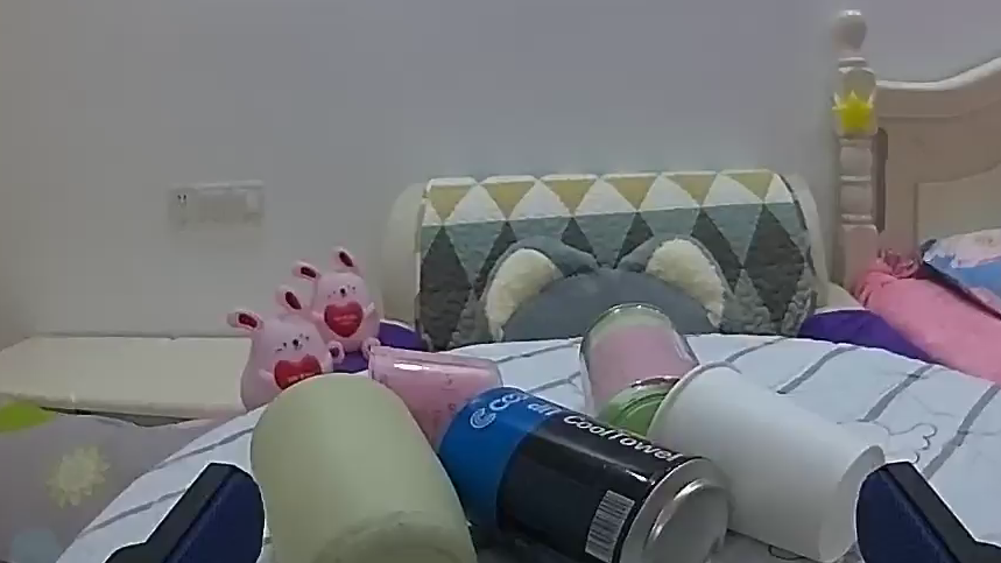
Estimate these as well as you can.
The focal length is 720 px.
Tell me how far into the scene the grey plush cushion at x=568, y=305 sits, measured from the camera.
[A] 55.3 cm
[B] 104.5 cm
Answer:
[B]
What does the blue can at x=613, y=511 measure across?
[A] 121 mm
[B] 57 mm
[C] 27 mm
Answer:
[B]
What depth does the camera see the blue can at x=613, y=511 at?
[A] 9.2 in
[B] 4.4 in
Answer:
[A]
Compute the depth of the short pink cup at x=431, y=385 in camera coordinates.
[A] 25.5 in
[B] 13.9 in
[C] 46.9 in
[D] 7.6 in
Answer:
[B]
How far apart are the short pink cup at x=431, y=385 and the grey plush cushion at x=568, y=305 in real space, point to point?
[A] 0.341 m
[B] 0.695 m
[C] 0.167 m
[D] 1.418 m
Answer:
[B]
